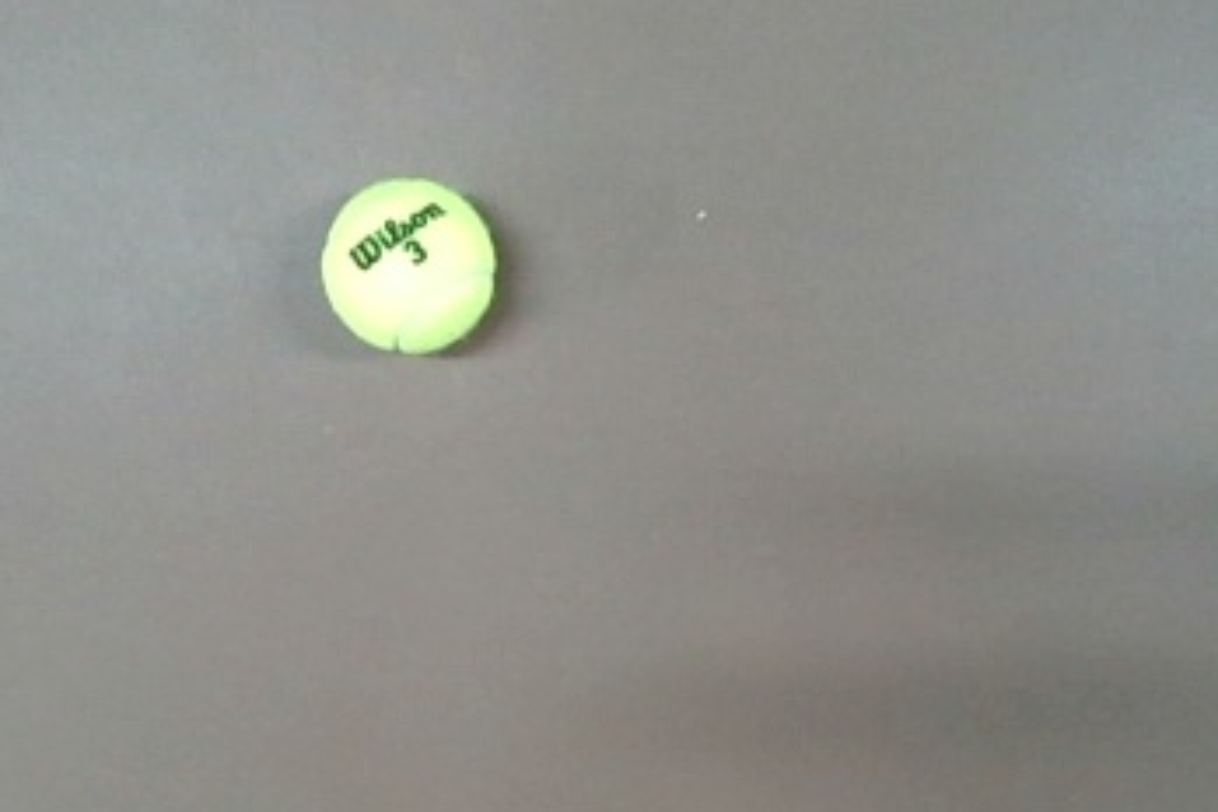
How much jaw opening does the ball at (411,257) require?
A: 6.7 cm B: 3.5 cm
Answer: A
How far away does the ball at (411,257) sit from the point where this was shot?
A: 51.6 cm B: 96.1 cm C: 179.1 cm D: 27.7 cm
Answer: A
